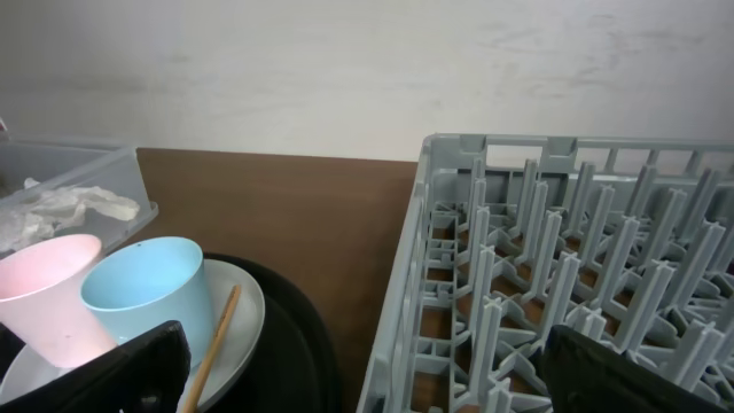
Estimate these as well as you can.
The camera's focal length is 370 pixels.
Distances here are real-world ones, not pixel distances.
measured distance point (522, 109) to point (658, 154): 19.1 centimetres
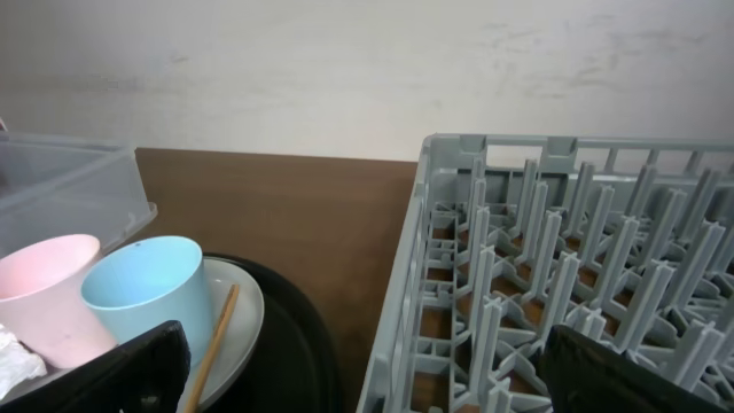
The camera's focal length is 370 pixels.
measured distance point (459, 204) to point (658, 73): 31.8 centimetres
